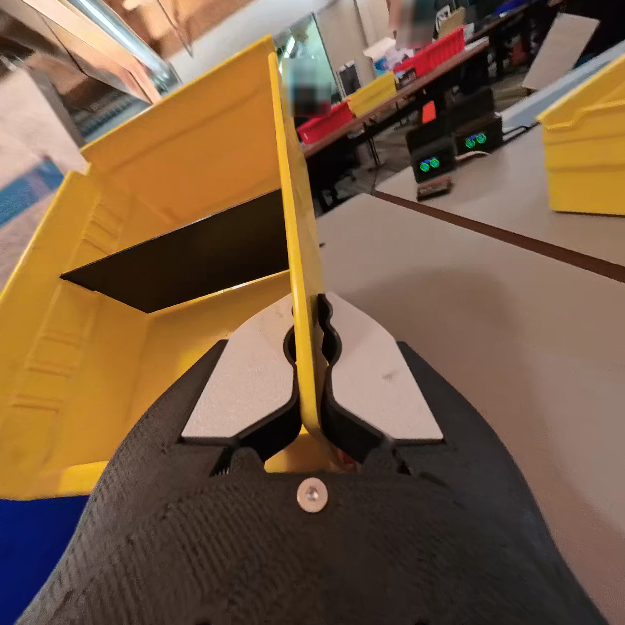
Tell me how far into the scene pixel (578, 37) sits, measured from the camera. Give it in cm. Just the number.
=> 191.8
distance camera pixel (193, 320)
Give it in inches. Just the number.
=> 9.4
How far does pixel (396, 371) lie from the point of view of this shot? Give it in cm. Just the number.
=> 8.2
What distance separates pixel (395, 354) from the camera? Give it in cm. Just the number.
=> 8.9
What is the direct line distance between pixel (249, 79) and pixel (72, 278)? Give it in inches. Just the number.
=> 8.4
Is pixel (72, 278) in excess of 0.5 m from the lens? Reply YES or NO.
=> NO
